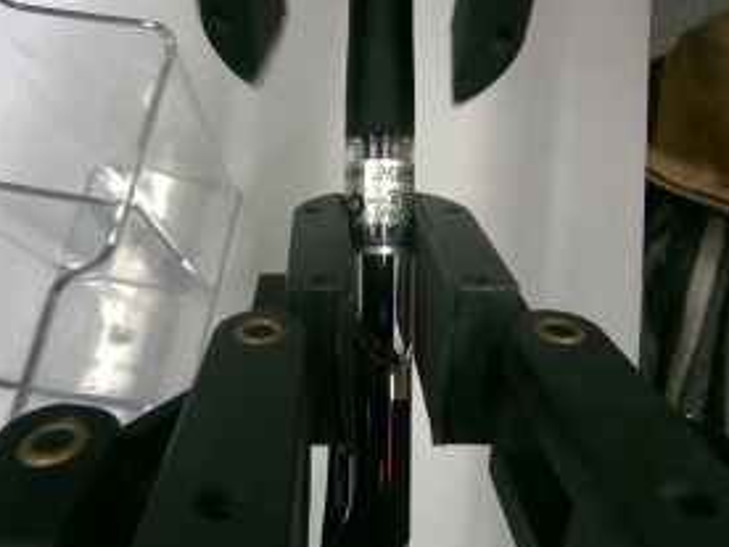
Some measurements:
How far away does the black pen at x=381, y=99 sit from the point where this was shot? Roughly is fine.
3 inches
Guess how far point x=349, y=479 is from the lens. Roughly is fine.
4 inches
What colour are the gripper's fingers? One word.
Black
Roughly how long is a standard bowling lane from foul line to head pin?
It's about 60 feet, or roughly 18.3 metres.
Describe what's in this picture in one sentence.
A black gripper is closed around or near a dark pen with a silver label over a white surface, with a clear plastic container on the left and brown and striped fabric on the right.
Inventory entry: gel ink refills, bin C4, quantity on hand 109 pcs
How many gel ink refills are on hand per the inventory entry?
There are 109 pcs on hand.
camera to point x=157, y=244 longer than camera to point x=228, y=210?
no
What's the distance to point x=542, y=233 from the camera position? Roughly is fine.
8 inches
